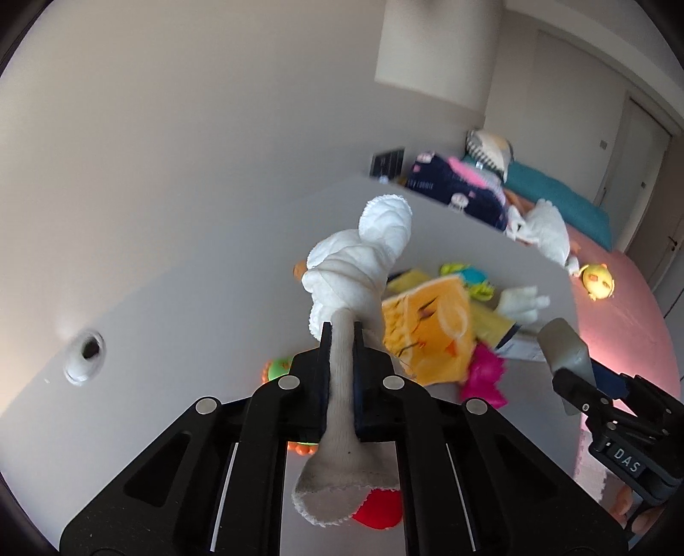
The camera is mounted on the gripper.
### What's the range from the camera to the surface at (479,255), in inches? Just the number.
14.3

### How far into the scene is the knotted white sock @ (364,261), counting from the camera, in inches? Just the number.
5.9

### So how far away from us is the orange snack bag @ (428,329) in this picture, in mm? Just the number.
189

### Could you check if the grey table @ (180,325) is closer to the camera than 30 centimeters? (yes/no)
Yes.

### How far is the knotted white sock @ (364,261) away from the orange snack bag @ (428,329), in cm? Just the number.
8.2

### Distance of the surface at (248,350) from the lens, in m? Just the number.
0.208

